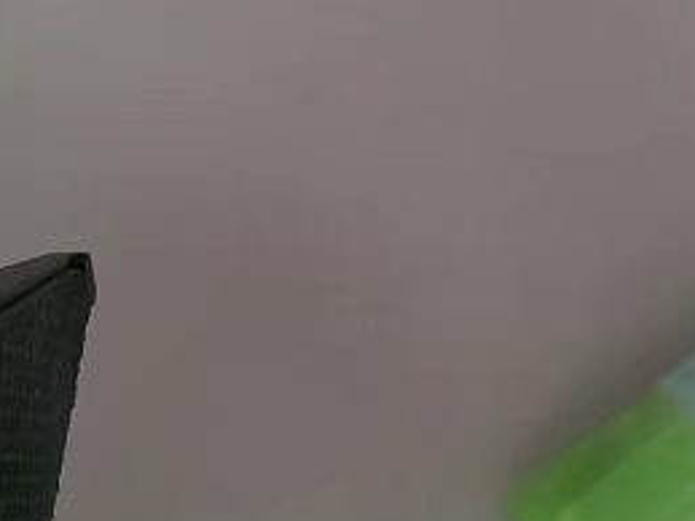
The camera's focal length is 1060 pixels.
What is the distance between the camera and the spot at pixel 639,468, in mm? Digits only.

187

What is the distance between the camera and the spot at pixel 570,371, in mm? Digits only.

199

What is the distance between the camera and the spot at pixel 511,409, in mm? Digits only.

196

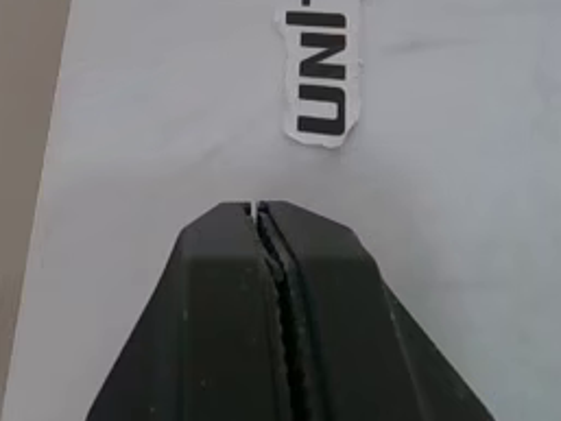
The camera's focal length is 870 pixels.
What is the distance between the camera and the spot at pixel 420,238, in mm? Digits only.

98

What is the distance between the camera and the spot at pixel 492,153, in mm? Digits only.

100

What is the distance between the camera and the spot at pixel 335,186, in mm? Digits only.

103

